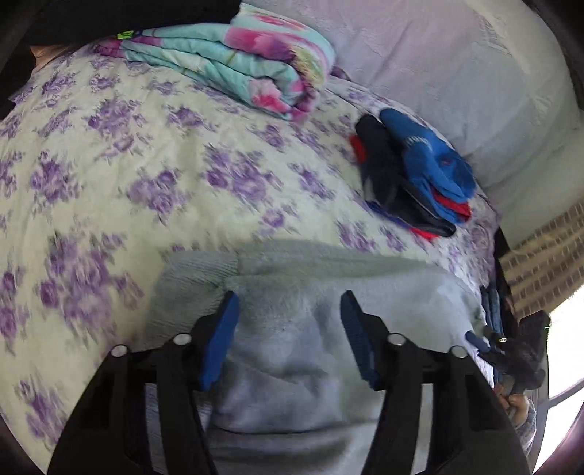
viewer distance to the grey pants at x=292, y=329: 15.0 cm
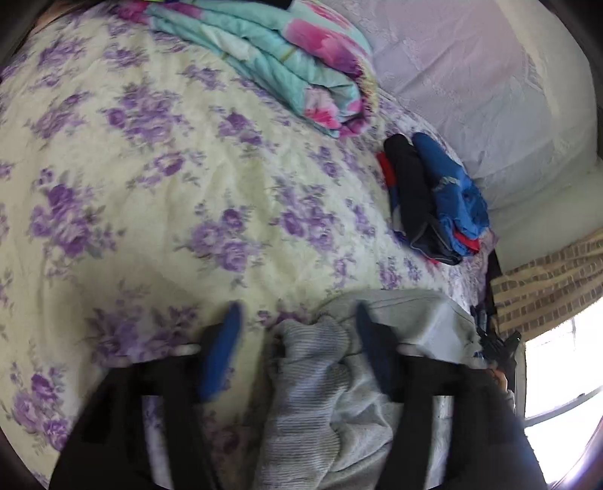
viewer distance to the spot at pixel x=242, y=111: 18.5 cm
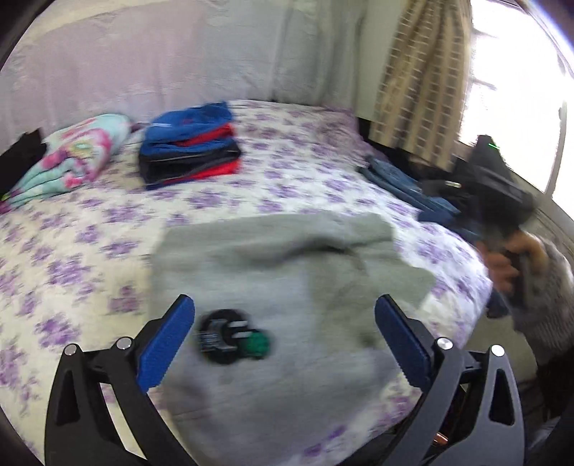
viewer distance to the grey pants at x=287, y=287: 15.6 cm
